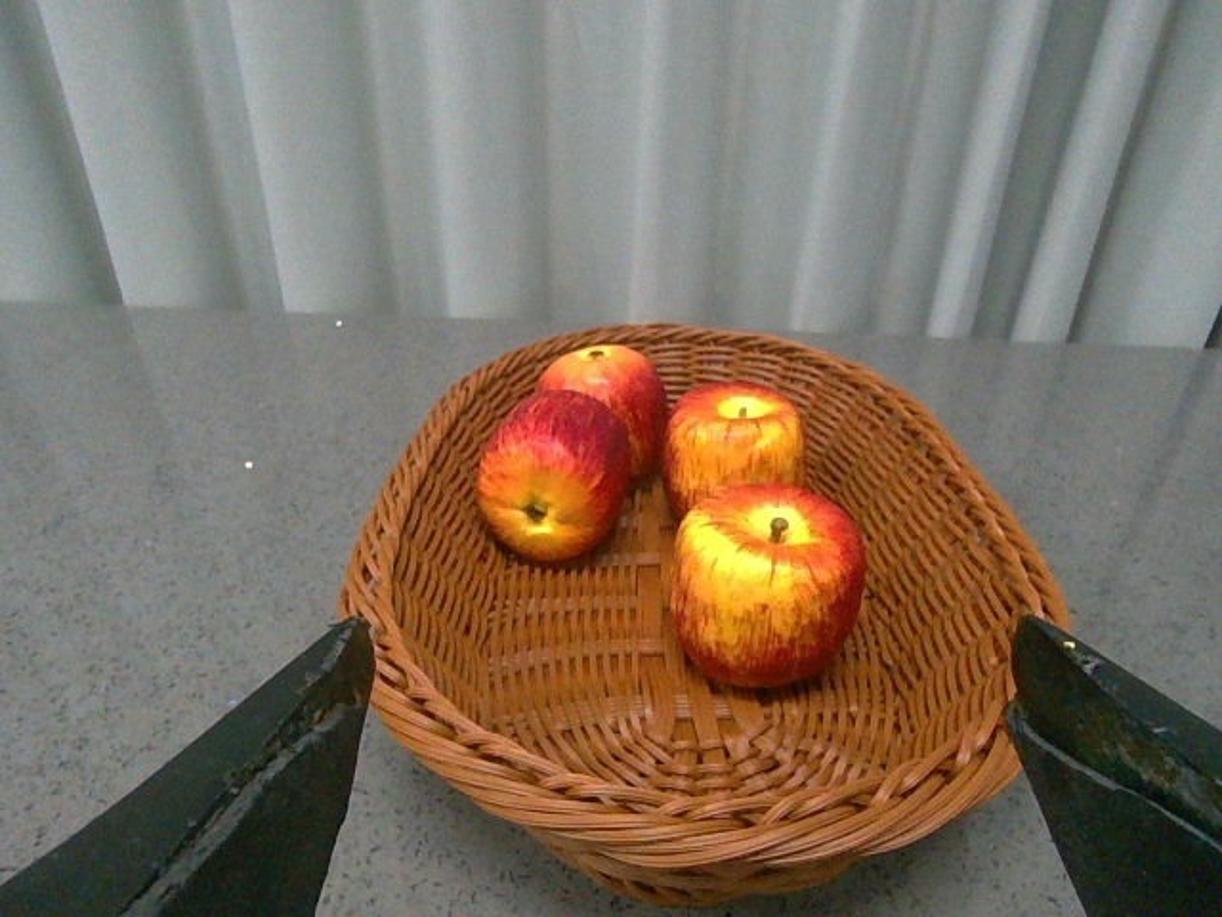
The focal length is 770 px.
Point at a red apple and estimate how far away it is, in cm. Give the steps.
Position in the image: (732, 430)
Endpoints: (662, 460), (800, 420)
Size in the image = sqrt((800 - 662)^2 + (460 - 420)^2) = 144 px
True size ≈ 6.4 cm
Depth = focal length * true size / size in the image = 770 * 6.4 / 144 = 34.2 cm
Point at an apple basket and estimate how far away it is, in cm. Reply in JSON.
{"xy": [537, 682], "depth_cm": 28.0}
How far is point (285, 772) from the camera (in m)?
0.077
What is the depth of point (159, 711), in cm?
28.1
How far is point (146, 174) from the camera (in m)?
0.629
